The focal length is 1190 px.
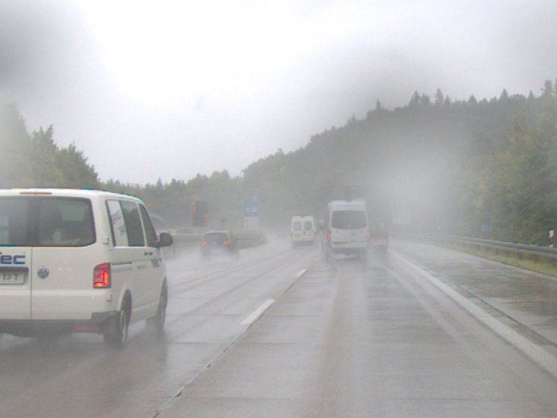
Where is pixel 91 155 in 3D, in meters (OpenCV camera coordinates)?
(-2.02, -0.56, 13.14)

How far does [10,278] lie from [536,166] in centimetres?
5505

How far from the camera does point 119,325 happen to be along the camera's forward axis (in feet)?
46.7

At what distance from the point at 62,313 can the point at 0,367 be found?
857 millimetres

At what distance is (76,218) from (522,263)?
31.2 metres

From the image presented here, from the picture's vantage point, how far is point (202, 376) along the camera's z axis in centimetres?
1172

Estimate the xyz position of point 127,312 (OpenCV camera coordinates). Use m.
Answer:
(-1.84, 1.20, 14.70)

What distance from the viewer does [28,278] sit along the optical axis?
1299 centimetres

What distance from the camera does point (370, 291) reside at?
70061 millimetres

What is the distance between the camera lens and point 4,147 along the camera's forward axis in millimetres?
12979

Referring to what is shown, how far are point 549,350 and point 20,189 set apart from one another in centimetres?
648

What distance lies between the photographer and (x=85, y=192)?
13.2 metres

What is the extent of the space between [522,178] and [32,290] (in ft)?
193

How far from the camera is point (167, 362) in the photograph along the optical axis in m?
13.0

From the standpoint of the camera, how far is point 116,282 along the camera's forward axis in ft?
43.0

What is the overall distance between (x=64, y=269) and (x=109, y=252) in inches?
20.5

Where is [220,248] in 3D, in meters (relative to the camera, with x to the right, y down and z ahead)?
(-2.89, 1.88, 60.46)

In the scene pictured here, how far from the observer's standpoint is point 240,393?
1079cm
